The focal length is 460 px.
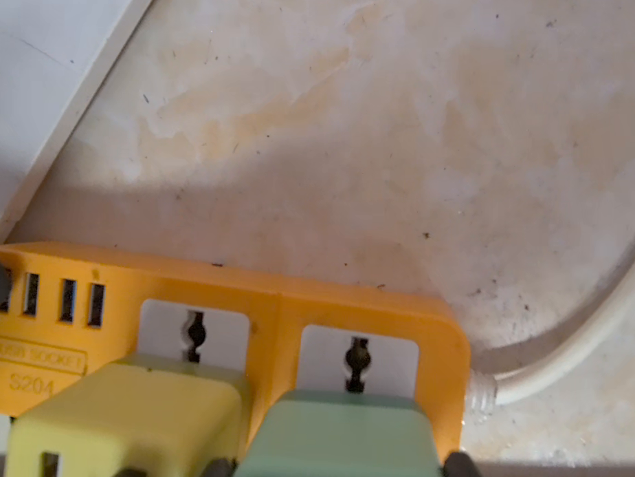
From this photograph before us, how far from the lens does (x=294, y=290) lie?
0.142 m

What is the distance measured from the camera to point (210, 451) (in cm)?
10.7

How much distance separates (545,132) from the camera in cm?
15.3

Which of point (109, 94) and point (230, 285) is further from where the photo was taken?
point (109, 94)

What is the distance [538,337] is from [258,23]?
5.59 inches

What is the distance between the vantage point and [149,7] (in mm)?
170

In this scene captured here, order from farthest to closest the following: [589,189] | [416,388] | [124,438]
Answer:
[589,189]
[416,388]
[124,438]

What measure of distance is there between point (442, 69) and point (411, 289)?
0.072 meters

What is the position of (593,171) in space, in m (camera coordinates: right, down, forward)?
(0.093, -0.021, 0.152)

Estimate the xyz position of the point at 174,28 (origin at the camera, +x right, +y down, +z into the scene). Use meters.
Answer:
(-0.052, -0.072, 0.170)

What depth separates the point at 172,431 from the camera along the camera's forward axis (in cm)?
10.1

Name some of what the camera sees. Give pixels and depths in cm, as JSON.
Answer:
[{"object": "orange power strip", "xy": [283, 306], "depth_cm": 13.6}, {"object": "tabletop", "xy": [382, 42], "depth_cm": 16.0}]

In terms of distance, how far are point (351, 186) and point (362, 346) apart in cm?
5.5

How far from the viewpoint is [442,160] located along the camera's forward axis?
0.159 metres

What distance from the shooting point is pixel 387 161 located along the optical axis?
161 millimetres

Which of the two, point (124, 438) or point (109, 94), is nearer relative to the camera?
point (124, 438)

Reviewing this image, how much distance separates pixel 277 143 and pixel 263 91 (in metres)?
0.018

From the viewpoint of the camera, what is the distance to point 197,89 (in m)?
0.169
